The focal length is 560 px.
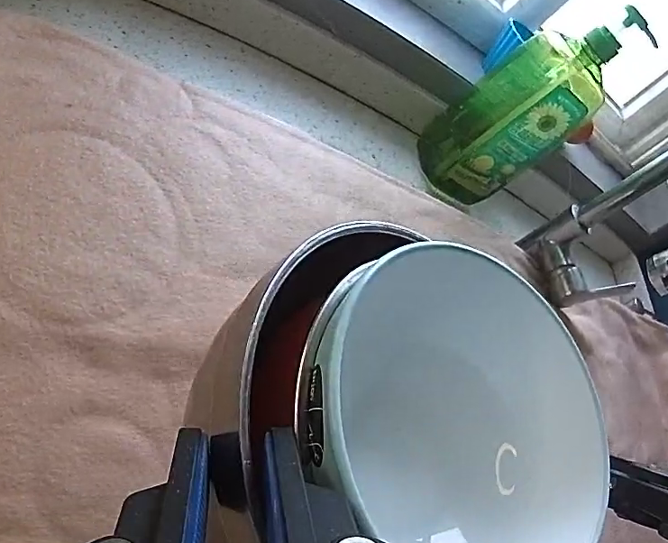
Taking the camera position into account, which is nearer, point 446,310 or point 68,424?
point 446,310

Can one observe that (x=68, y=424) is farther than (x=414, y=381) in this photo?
Yes

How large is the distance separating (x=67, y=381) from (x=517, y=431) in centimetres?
18.7

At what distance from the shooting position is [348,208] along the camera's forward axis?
1.330ft

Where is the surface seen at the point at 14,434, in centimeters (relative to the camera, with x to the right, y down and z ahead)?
(-13.2, 6.9, 19.7)

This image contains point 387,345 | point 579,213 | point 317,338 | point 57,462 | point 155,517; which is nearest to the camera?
point 155,517

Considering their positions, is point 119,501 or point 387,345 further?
point 119,501

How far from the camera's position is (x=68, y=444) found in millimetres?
211

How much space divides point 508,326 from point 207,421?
0.11 metres

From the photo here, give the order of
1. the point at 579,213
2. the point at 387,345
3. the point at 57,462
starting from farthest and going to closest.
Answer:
the point at 579,213 → the point at 57,462 → the point at 387,345

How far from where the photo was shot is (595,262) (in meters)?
0.79

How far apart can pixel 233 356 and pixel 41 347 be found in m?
0.15

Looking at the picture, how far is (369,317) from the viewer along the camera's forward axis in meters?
0.15

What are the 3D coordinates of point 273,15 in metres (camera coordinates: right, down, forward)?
(-0.048, -0.236, 0.472)

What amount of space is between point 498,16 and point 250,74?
345 millimetres

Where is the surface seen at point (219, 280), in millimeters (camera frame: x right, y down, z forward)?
(-63, 5, 300)

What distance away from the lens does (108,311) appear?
9.85 inches

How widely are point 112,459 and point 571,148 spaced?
2.272 ft

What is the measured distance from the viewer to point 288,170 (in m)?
0.38

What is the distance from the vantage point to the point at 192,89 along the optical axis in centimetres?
37.0

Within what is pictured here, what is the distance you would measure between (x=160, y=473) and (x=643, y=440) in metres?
0.58

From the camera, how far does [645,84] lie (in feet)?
2.56

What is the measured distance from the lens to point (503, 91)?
500mm
